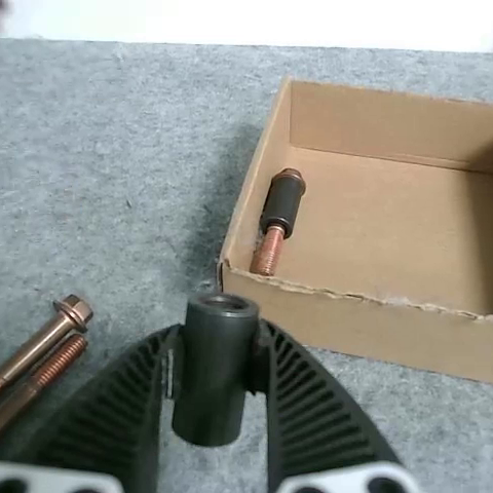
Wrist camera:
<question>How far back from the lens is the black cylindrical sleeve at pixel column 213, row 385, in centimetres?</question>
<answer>10.9 cm</answer>
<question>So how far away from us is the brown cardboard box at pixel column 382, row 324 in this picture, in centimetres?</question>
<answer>18.5 cm</answer>
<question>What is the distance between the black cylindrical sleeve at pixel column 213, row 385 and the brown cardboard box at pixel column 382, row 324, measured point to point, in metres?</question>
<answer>0.099 m</answer>
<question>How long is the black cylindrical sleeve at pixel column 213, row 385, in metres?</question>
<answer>0.037 m</answer>
